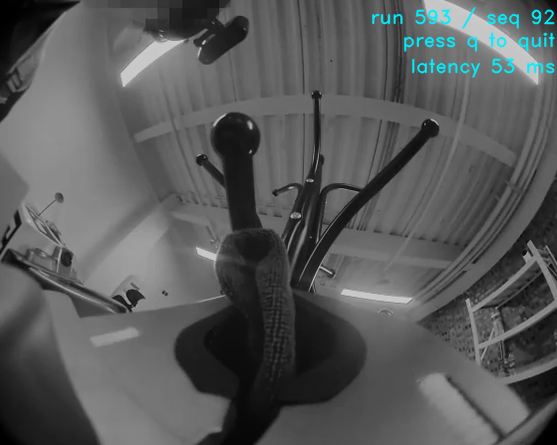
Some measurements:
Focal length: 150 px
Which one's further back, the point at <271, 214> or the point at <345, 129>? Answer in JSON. {"answer": "point at <271, 214>"}
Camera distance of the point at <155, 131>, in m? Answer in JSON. {"answer_m": 1.4}
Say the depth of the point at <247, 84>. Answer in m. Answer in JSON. {"answer_m": 1.1}
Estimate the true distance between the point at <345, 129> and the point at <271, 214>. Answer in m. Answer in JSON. {"answer_m": 1.5}
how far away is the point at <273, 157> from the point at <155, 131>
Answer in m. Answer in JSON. {"answer_m": 1.6}
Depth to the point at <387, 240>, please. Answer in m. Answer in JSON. {"answer_m": 1.7}
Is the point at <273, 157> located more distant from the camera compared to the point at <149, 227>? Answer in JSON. {"answer": false}
